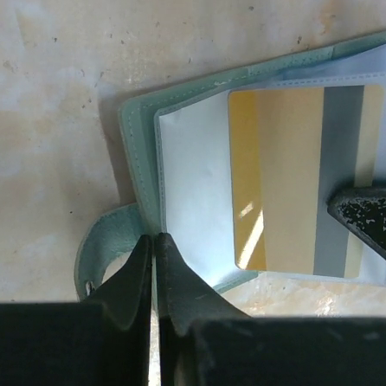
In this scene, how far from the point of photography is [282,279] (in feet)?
0.69

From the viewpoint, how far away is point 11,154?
0.397 feet

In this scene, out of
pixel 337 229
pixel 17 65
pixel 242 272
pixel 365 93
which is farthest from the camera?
pixel 242 272

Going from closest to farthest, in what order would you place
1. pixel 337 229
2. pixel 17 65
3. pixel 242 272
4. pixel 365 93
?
pixel 17 65, pixel 365 93, pixel 337 229, pixel 242 272

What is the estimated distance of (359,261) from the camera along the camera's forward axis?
17.1 centimetres

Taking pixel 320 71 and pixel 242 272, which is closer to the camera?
pixel 320 71

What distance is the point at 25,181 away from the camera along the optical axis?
12.6 centimetres

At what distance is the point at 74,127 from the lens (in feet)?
0.42

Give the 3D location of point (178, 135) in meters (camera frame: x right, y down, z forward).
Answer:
(-0.006, -0.022, 0.144)

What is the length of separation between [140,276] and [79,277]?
5.7 cm

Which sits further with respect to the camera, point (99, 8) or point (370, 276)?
point (370, 276)

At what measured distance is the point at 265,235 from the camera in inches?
6.66

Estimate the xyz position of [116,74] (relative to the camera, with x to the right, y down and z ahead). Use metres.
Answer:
(-0.027, -0.042, 0.130)

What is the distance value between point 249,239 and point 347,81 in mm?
75

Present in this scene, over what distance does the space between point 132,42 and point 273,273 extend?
117mm

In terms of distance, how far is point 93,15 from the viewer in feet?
0.39

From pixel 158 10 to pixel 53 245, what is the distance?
9.4 cm

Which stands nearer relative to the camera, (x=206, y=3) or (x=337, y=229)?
(x=206, y=3)

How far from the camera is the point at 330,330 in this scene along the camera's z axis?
0.114ft

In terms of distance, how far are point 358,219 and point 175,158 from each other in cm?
7.5

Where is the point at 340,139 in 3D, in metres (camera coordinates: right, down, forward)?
(0.055, -0.020, 0.146)

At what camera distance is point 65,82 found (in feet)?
0.40

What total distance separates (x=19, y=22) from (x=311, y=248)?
14.3 centimetres
